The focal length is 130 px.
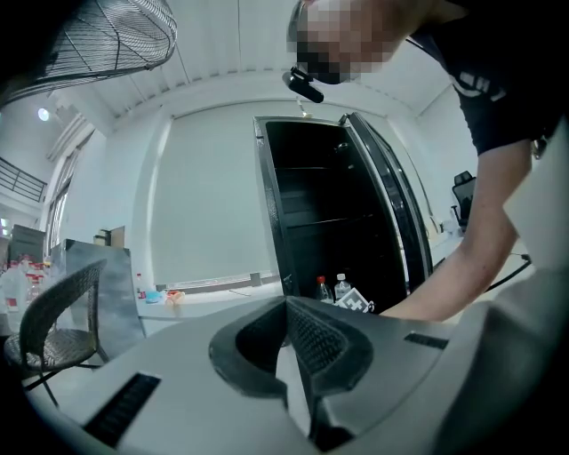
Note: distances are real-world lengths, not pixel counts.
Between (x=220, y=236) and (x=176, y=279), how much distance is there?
547mm

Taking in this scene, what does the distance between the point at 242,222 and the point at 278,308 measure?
105.9 centimetres

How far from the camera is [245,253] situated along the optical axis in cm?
103.7

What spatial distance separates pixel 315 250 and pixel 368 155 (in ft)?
1.51

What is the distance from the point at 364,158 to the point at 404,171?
382 millimetres

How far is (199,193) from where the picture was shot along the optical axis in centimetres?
109.5

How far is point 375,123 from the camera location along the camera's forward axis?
165.0cm

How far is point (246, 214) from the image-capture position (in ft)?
3.62

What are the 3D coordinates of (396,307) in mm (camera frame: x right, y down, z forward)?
(377, 265, 331)

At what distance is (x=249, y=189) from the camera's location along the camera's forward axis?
1.16 metres

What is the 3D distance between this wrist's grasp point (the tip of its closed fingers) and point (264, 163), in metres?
0.33

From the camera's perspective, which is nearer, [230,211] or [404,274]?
[404,274]

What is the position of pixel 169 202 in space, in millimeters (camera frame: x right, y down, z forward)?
(-1101, -251, 1041)

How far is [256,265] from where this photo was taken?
3.374 feet

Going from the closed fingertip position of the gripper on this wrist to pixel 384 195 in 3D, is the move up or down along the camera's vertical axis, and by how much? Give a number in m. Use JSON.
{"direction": "up", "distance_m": 0.159}

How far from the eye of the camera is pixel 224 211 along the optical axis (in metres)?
1.09

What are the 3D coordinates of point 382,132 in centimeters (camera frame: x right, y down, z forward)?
(160.7, -156.3, 161.5)

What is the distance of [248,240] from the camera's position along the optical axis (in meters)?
1.06

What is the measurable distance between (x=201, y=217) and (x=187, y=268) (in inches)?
17.97

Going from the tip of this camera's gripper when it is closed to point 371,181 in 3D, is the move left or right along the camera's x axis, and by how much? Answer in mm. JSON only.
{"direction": "right", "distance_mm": 294}

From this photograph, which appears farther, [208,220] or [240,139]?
[240,139]

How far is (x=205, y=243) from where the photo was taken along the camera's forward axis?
1.01m

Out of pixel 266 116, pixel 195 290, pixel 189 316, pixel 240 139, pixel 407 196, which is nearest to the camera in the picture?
pixel 407 196

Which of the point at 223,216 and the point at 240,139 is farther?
the point at 240,139

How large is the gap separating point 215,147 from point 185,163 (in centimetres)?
36.1

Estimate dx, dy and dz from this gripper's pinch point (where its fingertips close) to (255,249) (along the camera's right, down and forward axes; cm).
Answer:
(-23.9, 11.6, 94.4)

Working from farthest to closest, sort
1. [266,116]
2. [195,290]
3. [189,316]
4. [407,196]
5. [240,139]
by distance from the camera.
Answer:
[240,139]
[195,290]
[189,316]
[266,116]
[407,196]
